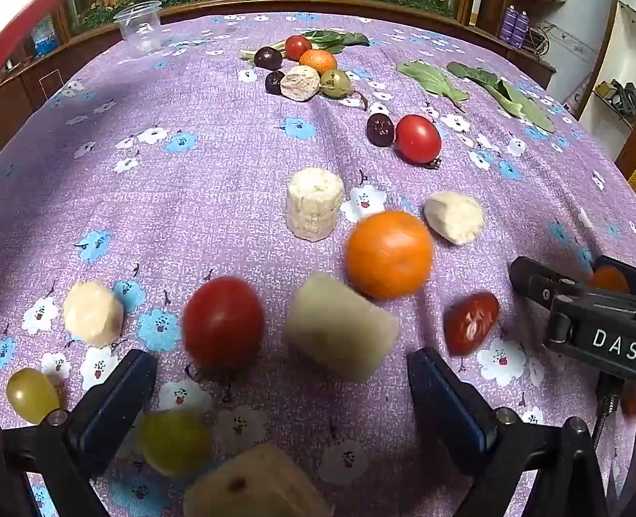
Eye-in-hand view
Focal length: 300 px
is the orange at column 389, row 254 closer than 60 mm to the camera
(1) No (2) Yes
1
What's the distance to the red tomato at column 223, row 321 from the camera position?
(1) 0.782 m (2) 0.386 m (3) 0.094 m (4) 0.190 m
3
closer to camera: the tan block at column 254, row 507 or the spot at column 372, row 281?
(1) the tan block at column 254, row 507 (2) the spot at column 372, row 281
1
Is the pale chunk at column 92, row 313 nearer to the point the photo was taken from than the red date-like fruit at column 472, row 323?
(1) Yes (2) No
1
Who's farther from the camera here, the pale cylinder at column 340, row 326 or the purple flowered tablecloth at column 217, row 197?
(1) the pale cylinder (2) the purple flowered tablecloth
2
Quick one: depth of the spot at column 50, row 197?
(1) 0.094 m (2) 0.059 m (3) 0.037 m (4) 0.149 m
4
